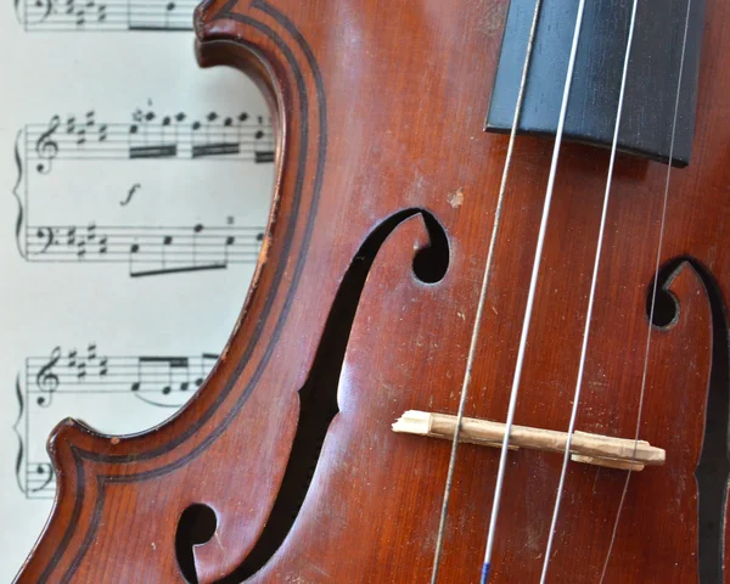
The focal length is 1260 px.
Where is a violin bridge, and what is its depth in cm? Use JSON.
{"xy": [534, 439], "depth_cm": 23.2}
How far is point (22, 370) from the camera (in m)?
0.292
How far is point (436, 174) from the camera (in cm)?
24.2
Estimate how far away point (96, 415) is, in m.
0.292
